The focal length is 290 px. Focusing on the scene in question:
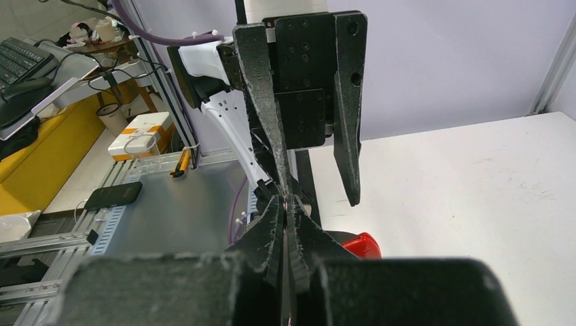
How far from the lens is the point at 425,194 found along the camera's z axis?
0.655m

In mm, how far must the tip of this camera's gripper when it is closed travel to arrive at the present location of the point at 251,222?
538

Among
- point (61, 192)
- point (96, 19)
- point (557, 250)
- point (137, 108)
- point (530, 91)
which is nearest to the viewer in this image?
point (557, 250)

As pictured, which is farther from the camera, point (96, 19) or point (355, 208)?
point (96, 19)

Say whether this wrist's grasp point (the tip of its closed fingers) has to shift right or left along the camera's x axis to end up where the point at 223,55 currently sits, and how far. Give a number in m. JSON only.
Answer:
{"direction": "left", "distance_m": 0.081}

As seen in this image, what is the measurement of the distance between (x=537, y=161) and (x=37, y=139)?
9.114ft

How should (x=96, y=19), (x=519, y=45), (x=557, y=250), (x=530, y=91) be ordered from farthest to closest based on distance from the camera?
(x=96, y=19), (x=530, y=91), (x=519, y=45), (x=557, y=250)

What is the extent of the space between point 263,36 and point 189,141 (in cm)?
71.9

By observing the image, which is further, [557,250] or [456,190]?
[456,190]

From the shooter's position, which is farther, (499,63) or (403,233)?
(499,63)

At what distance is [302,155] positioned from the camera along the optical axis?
828mm

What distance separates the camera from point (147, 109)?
283.2cm

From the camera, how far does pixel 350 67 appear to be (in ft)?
0.639

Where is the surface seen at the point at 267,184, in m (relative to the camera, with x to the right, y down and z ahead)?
(-0.039, 0.036, 0.562)

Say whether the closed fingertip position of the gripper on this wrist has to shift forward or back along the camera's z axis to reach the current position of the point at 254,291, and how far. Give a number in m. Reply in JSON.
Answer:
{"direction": "back", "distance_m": 0.107}

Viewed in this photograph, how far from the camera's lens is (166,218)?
723 millimetres

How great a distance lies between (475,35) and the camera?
0.709m

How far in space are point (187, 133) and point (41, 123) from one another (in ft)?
6.876

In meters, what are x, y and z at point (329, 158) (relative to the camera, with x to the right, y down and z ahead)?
(0.112, -0.019, 0.800)

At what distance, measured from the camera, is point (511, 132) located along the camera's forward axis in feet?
2.518

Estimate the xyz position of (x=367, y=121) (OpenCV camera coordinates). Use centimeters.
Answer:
(23.0, -13.0, 85.8)

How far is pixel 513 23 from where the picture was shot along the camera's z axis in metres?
0.693

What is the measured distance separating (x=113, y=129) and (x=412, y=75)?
2635 millimetres

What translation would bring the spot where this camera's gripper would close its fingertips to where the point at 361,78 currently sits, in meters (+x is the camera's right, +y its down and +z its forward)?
(0.050, -0.076, 0.047)

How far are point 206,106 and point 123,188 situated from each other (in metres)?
0.447

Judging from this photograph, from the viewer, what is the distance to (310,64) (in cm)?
21.3

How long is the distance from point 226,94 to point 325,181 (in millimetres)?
327
